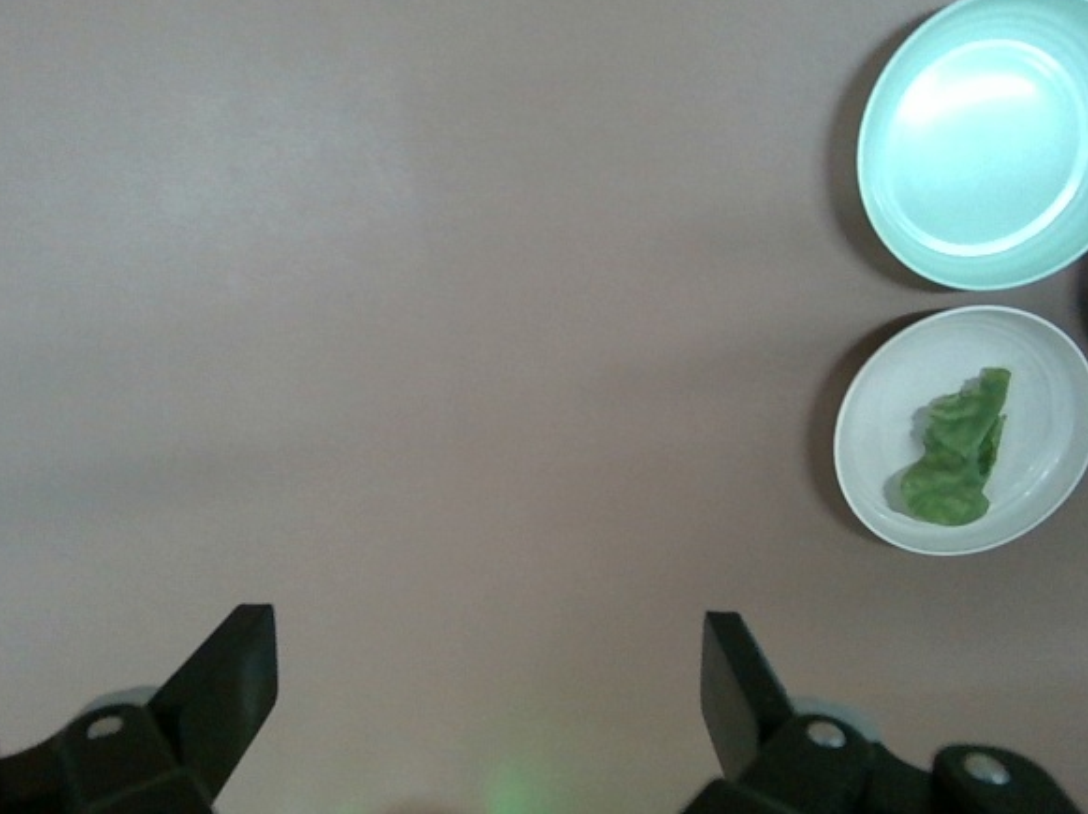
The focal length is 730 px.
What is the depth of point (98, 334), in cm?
54.6
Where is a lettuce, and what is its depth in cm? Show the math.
Position in the image: (955, 455)
Edges: (937, 522), (962, 386)
Span in the image = √((962 − 937)² + (522 − 386)²) = 138 px
Actual span ≈ 10.7 cm
Distance = focal length × actual span / span in the image = 730 × 10.7 / 138 = 56.6 cm
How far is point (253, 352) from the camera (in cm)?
54.9
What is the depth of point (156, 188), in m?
0.519
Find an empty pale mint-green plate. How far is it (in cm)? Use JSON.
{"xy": [995, 133], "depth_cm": 50.1}
